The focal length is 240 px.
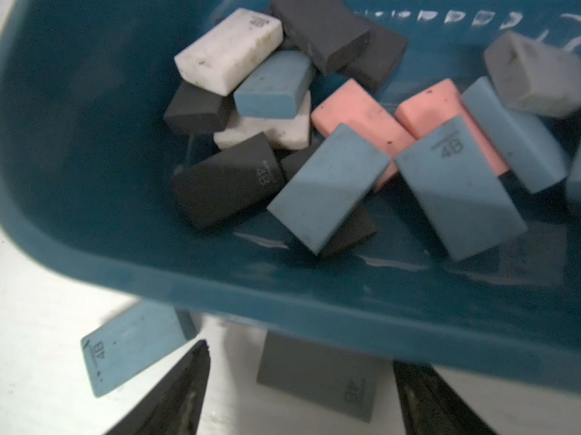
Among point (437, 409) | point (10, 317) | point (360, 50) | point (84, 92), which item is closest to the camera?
point (437, 409)

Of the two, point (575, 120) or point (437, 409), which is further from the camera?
point (575, 120)

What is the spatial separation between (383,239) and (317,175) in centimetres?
3.8

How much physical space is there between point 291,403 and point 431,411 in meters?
0.053

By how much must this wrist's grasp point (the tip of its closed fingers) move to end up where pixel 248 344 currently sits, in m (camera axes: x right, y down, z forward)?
(-0.021, 0.001, 0.010)

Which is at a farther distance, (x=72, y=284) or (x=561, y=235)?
(x=72, y=284)

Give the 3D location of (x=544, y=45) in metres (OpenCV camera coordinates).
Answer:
(0.092, -0.058, 0.085)

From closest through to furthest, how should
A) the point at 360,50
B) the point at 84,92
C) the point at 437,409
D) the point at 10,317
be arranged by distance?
the point at 437,409 < the point at 84,92 < the point at 360,50 < the point at 10,317

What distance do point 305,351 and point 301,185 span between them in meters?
0.059

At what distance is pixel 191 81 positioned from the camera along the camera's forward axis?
10.3 centimetres

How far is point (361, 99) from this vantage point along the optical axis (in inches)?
4.13

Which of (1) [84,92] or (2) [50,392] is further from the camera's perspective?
(2) [50,392]

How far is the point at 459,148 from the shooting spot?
8.1 centimetres

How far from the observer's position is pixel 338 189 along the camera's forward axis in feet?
0.294

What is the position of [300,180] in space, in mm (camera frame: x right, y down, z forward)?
(4, -13, 92)

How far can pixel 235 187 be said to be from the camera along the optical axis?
10.3 centimetres

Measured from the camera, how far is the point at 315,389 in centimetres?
9.1

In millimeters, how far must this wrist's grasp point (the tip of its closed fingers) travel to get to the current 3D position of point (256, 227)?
51

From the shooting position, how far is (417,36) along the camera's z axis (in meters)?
0.117

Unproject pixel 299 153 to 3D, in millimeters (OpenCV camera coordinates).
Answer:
(4, -25, 104)

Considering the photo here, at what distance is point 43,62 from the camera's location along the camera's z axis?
0.075m

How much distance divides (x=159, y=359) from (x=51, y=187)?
7.2cm

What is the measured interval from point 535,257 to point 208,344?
0.134m

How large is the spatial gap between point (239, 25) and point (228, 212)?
0.075 meters

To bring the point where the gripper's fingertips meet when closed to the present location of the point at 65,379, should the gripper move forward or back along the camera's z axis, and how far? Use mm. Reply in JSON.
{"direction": "forward", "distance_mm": 20}

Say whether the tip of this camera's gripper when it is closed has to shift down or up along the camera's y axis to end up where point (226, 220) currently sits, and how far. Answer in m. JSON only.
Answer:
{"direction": "up", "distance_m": 0.049}

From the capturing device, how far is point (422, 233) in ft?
0.326
